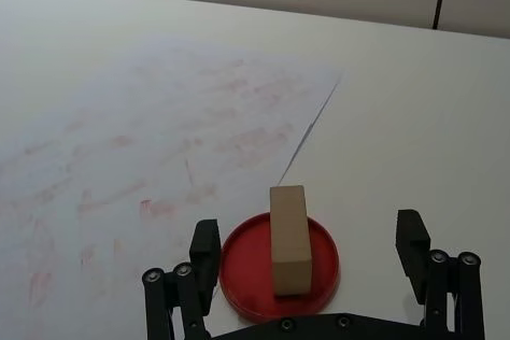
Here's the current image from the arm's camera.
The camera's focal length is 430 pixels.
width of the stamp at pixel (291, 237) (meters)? 0.018 m
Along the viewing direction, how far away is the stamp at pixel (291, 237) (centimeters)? 20.8 cm
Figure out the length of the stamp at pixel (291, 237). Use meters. 0.056 m
